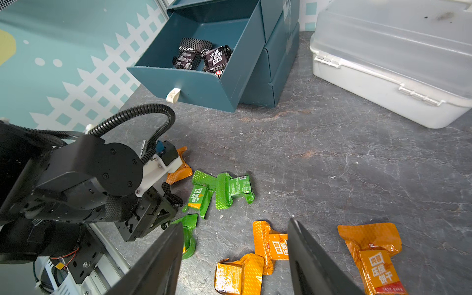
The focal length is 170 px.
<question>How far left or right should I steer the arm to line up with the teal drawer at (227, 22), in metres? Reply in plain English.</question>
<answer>For the fingers to line up with the teal drawer at (227, 22), the hand should shift 0.014 m left.</answer>
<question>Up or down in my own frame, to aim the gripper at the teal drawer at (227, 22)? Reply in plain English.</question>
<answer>For pointing at the teal drawer at (227, 22), the required vertical shift in the gripper's frame is up.</answer>
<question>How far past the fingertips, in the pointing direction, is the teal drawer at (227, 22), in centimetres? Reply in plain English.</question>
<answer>Projected onto the approach axis, the distance from the fingertips to the teal drawer at (227, 22) comes to 34.9 cm.</answer>
